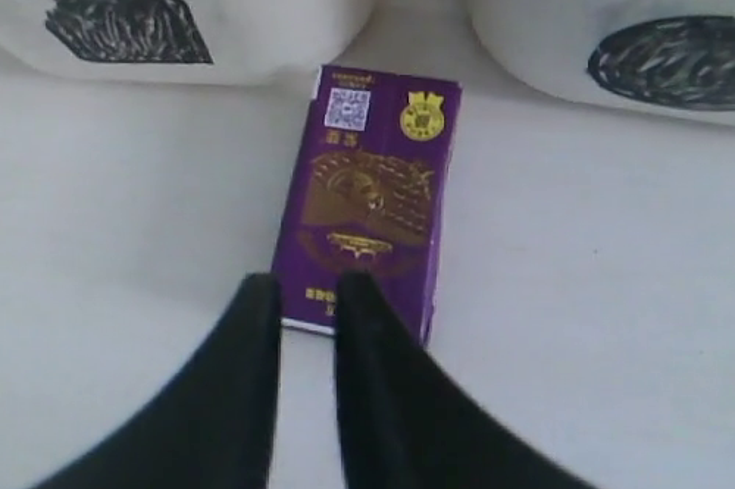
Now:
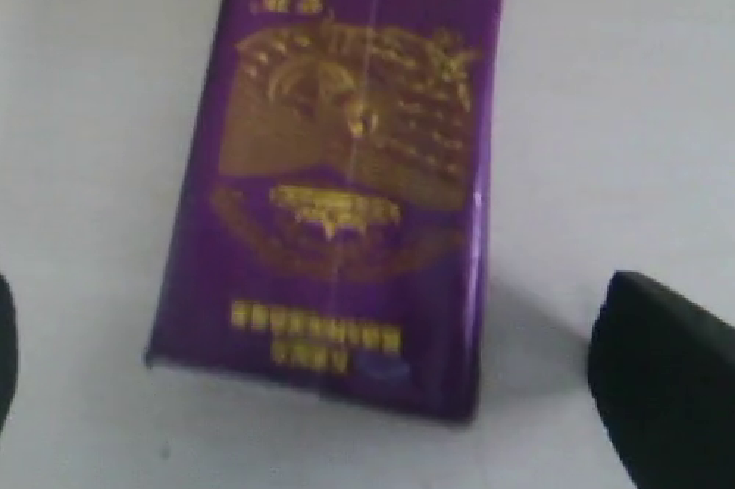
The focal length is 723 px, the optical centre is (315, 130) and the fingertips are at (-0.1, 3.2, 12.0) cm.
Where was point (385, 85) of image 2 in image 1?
[388, 185]
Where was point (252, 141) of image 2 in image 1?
[318, 209]
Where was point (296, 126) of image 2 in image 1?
[341, 202]
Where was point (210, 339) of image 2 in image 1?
[295, 306]
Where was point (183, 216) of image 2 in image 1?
[281, 244]
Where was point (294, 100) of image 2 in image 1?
[340, 190]
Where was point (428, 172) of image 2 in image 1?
[408, 229]
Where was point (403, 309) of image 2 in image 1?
[394, 293]
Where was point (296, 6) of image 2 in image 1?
[343, 141]
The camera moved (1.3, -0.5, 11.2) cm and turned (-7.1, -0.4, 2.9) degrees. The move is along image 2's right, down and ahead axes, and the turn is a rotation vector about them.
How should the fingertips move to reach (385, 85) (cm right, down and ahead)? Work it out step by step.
In image 1: (388, 185)
Lens distortion: small
With the camera's turn undone = (388, 185) rotated by (7.1, 0.4, -2.9) degrees = (393, 91)
Parallax in x = 393 - 385 = 8 px, too small to triangulate
Estimated depth ≈ 11.2 cm
Right of the camera = (x - centre x) * depth / focal length = (385 - 315) * 11.2 / 723 = 1.1 cm
Down from the camera = (y - centre y) * depth / focal length = (85 - 130) * 11.2 / 723 = -0.7 cm
Offset = (right, down, depth) - fingertips = (1.1, -0.7, 11.2) - (-0.1, 3.2, 12.0) = (1.2, -3.9, -0.8) cm
Is that point where the fingertips would close? no
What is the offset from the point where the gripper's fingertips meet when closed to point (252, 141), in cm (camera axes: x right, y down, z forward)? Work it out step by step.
In image 1: (318, 209)
Lens distortion: small
With the camera's turn undone = (318, 209) rotated by (7.1, 0.4, -2.9) degrees = (325, 119)
Parallax in x = 325 - 252 = 73 px
Pixels from centre = 325 - 315 = 10 px
Depth = (focal length * move right - pixels from centre * move ahead) / parallax = (723 * 1.3 - 10 * 11.2) / 73 = (939.9 - 112) / 73 = 827.9 / 73 = 11.3 cm
Right of the camera = (x - centre x) * depth / focal length = (252 - 315) * 11.3 / 723 = -1.0 cm
Down from the camera = (y - centre y) * depth / focal length = (141 - 130) * 11.3 / 723 = 0.2 cm
Offset = (right, down, depth) - fingertips = (-1.0, 0.2, 11.3) - (-0.1, 3.2, 12.0) = (-0.9, -3.0, -0.7) cm
Is that point where the fingertips would close? no
